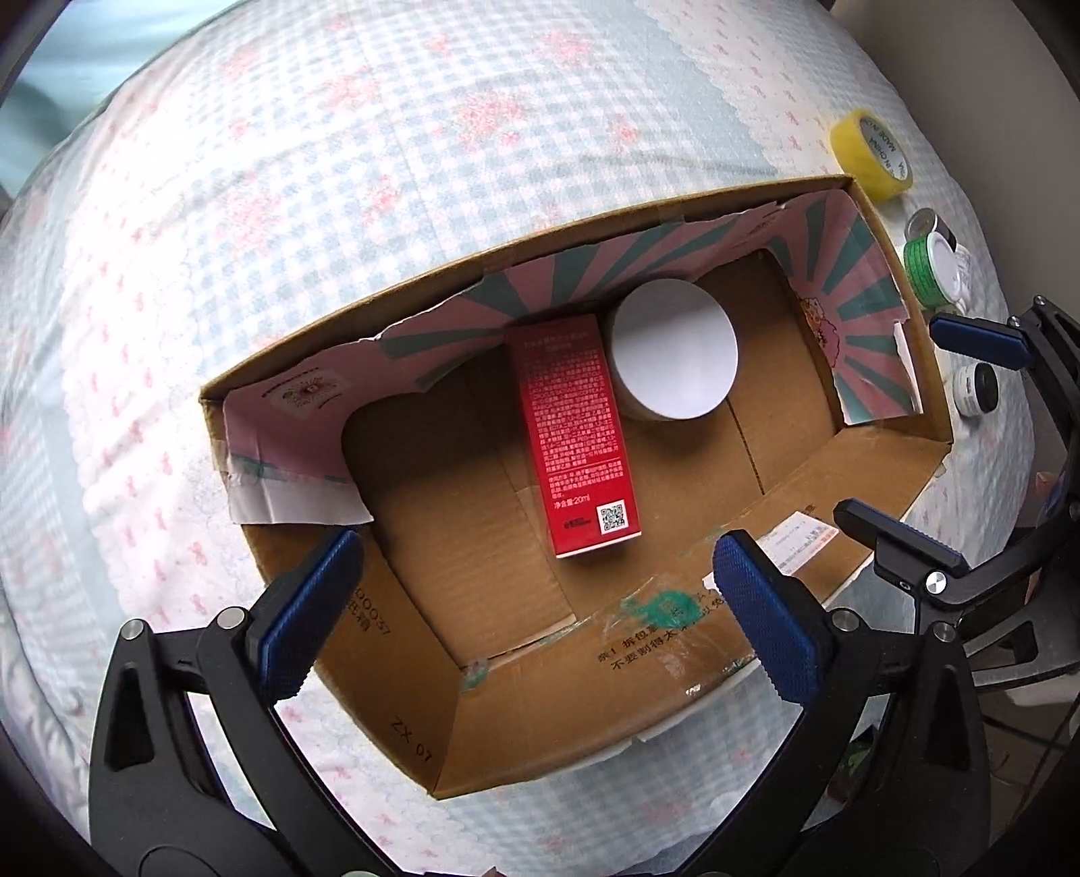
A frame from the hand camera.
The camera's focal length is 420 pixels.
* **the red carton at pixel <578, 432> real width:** 0.041m
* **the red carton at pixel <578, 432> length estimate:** 0.101m
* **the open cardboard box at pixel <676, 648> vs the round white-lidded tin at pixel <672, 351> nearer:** the open cardboard box
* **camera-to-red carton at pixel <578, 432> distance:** 0.177m
